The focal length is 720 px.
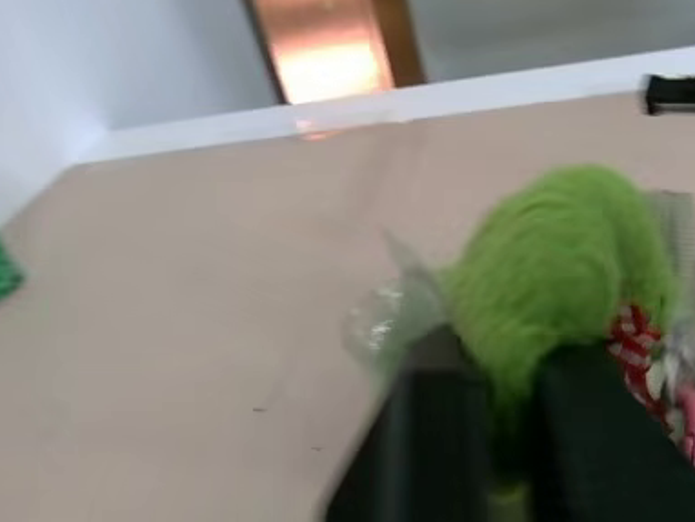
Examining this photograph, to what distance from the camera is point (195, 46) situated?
1055 millimetres

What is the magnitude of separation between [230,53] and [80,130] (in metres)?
0.373

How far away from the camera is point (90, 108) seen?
0.853 m

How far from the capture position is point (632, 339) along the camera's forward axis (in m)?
0.091

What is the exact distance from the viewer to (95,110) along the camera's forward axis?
861mm

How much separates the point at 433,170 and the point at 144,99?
1.635 ft

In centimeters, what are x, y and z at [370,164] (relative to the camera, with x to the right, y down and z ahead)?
(2.1, -8.2, 61.9)

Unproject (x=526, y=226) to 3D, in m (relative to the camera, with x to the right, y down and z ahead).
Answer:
(0.021, -0.004, 0.083)

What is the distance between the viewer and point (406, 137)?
2.125 ft

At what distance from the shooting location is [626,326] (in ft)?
0.297

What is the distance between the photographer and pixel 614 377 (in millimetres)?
70

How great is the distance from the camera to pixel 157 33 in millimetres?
974

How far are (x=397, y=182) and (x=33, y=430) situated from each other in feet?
1.020

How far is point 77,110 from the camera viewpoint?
32.89 inches

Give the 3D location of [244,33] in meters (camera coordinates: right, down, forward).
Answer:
(-0.161, -0.364, 1.198)
